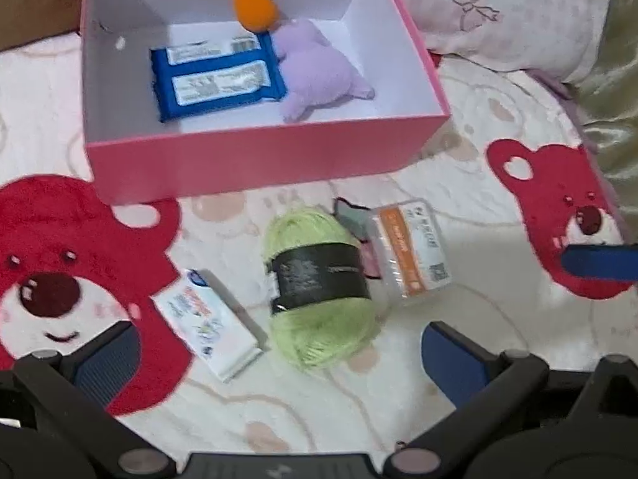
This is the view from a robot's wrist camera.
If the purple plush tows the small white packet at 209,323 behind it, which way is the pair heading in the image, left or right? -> right
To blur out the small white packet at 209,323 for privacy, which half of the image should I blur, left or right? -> left
